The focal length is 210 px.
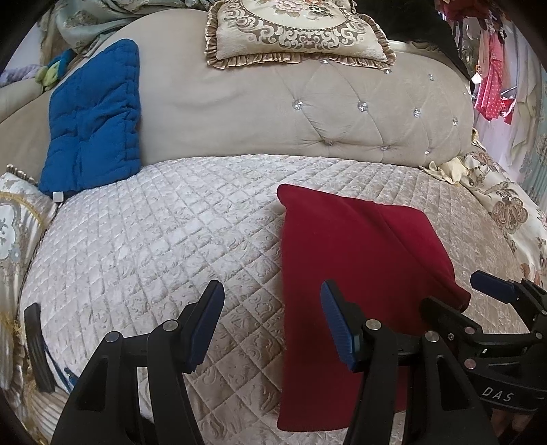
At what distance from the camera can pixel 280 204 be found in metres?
0.336

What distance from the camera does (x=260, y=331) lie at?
0.612 feet

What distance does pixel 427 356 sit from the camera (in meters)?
0.051

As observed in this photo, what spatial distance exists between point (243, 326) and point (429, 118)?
2.024 ft

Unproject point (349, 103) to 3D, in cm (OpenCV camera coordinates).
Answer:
(17.6, -28.7, 39.6)

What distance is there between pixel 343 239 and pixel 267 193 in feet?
0.646

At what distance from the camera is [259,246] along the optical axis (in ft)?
0.894

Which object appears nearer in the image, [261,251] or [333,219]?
[333,219]

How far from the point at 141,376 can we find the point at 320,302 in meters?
0.194

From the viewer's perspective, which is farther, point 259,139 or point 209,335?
point 259,139

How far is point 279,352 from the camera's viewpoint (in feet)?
0.558

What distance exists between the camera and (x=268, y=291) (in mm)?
222

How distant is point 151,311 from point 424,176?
2.043 ft

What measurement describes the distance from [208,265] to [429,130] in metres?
0.603

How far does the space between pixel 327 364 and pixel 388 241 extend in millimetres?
129

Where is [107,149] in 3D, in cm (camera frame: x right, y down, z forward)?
(-42.2, -20.2, 38.2)

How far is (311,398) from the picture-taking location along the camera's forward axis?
0.110 metres

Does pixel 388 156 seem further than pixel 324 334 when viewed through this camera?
Yes

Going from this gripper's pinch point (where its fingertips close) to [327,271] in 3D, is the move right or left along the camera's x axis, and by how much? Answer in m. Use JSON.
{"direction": "right", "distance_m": 0.047}

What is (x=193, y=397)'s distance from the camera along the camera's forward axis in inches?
5.22

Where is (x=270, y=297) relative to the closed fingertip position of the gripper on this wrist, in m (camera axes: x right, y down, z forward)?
(-0.002, 0.038, 0.086)

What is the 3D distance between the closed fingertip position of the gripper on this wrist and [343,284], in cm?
6.6

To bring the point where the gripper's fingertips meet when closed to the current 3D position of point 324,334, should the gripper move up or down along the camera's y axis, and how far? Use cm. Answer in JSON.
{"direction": "down", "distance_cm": 4.3}

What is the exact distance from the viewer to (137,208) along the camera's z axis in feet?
1.116

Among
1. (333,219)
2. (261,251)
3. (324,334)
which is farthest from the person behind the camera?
(261,251)

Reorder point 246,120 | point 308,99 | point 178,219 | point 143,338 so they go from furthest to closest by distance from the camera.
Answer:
point 246,120 > point 308,99 > point 178,219 > point 143,338

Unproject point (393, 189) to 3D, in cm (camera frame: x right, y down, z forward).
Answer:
(24.5, -7.9, 37.2)
